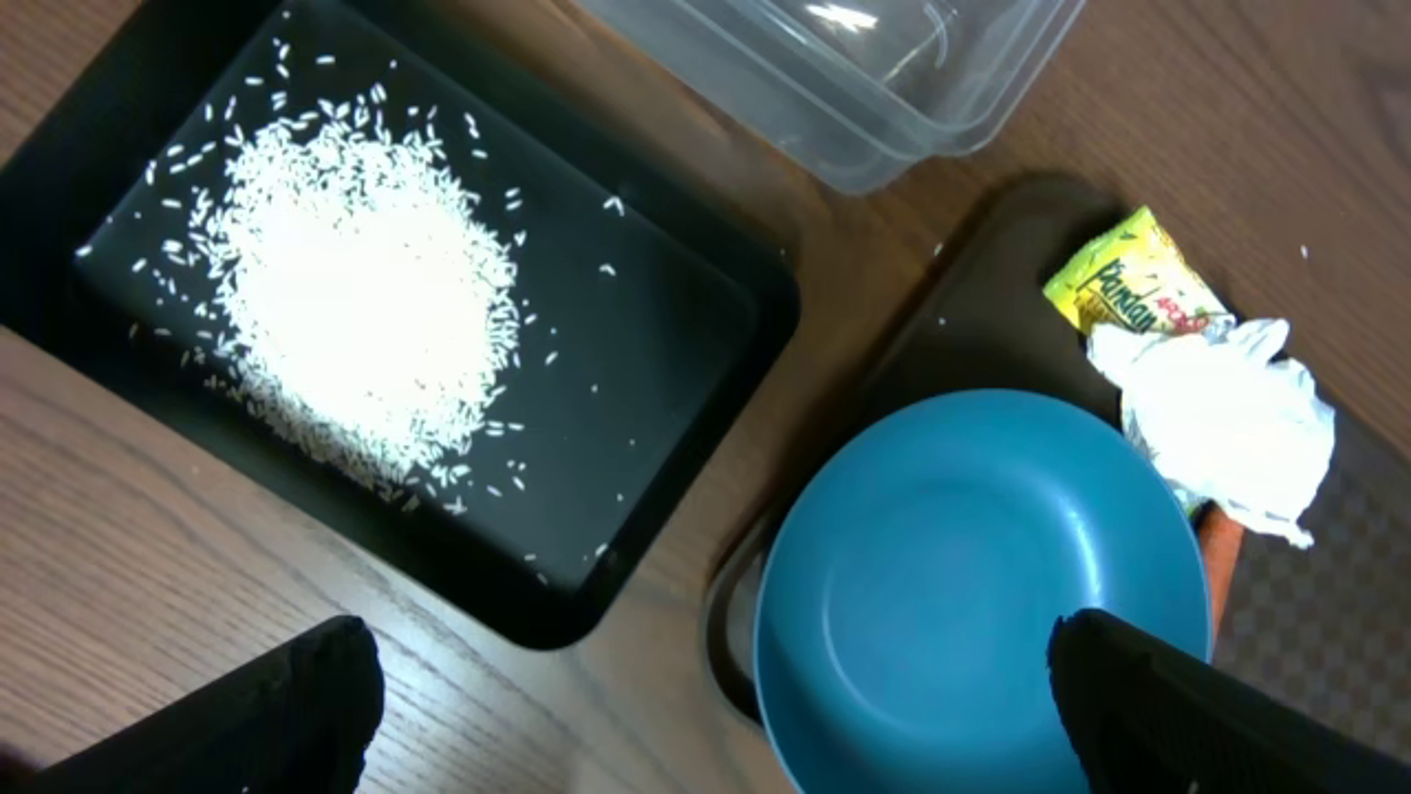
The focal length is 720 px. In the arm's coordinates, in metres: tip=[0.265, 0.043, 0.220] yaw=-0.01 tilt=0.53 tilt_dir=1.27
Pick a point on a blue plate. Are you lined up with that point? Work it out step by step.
Blue plate: at (986, 519)
Going straight down, the gripper lands at: (623, 496)
Error right in the picture ≈ 0.172 m
Error up in the picture ≈ -0.011 m
Picture right, in the arm's axes = (cos(yaw), sin(yaw)) = (cos(-0.01), sin(-0.01)) = (1.000, -0.010)
Picture up, in the arm's axes = (-sin(yaw), cos(yaw)) = (0.010, 1.000)
Move = error right × picture right + error up × picture up = 0.172 × (1.000, -0.010) + (-0.011) × (0.010, 1.000) = (0.172, -0.013) m
Goal = tip + move = (0.265, 0.043) + (0.172, -0.013) = (0.437, 0.030) m
Distance to move = √(0.172² + (-0.013)²) = 0.172 m
Lined up (within 0.02 m)? 0.172 ≥ 0.02, so no
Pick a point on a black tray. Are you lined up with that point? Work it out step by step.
Black tray: at (664, 334)
Going straight down, the gripper lands at: (623, 496)
Error right in the picture ≈ 0.017 m
Error up in the picture ≈ 0.072 m
Picture right, in the arm's axes = (cos(yaw), sin(yaw)) = (cos(-0.01), sin(-0.01)) = (1.000, -0.010)
Picture up, in the arm's axes = (-sin(yaw), cos(yaw)) = (0.010, 1.000)
Move = error right × picture right + error up × picture up = 0.017 × (1.000, -0.010) + 0.072 × (0.010, 1.000) = (0.018, 0.072) m
Goal = tip + move = (0.265, 0.043) + (0.018, 0.072) = (0.283, 0.115) m
Distance to move = √(0.018² + 0.072²) = 0.074 m
Lined up (within 0.02 m)? 0.074 ≥ 0.02, so no
